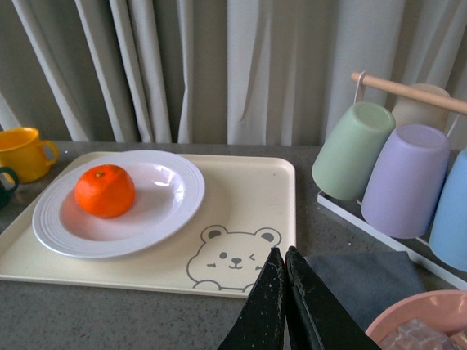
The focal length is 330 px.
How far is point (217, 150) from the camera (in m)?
0.60
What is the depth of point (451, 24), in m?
0.45
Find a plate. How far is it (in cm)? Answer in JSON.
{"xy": [169, 183], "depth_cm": 49.3}
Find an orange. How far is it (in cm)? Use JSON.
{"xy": [104, 190], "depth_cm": 41.6}
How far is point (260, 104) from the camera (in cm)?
55.3
